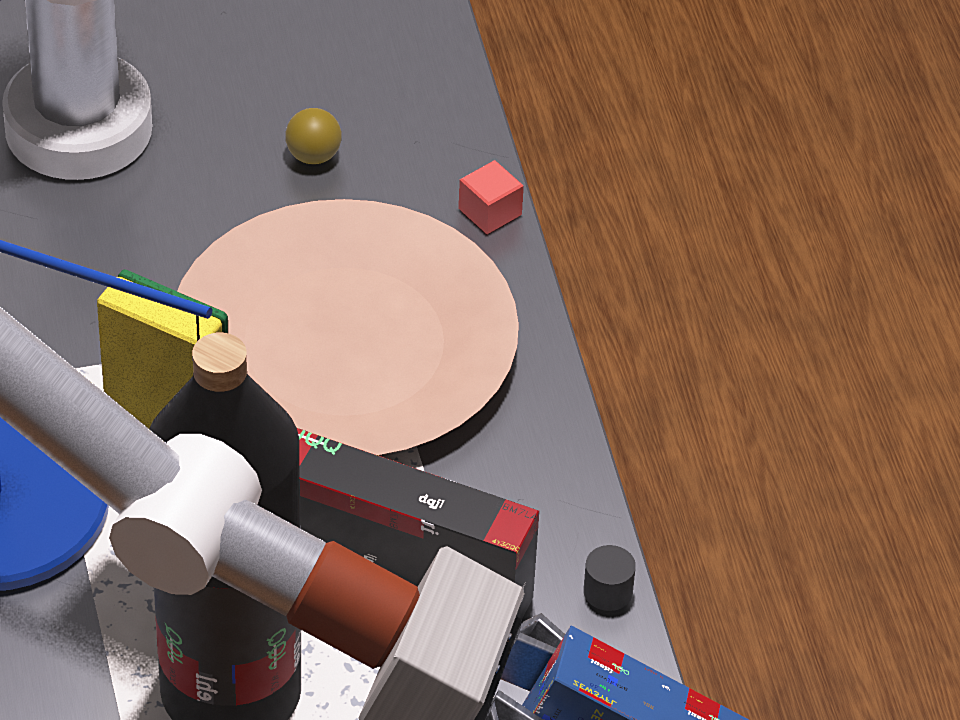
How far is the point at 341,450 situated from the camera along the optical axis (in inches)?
85.67

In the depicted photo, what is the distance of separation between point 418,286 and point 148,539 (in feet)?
2.153

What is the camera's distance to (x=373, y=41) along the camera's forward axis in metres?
2.557

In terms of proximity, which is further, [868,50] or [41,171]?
[868,50]

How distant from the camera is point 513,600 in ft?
5.966

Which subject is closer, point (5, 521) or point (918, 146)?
point (5, 521)

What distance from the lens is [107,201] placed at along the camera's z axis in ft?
8.002

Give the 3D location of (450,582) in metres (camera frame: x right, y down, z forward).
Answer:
(-0.015, 0.115, 1.804)

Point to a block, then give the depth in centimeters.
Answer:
(490, 197), 240.9 centimeters

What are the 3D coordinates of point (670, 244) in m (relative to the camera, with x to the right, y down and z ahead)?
(0.185, -0.112, 3.382)

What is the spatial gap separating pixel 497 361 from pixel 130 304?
35.7 centimetres

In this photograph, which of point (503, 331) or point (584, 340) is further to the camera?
point (584, 340)

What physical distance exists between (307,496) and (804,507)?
1076mm

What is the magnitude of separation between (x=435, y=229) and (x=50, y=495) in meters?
0.345

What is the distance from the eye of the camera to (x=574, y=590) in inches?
87.49

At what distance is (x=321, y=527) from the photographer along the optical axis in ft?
7.175

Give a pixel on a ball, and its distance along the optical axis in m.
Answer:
[313,136], 2.441 m

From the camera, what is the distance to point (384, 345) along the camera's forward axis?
2.350 meters

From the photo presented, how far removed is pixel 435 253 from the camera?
7.860 ft
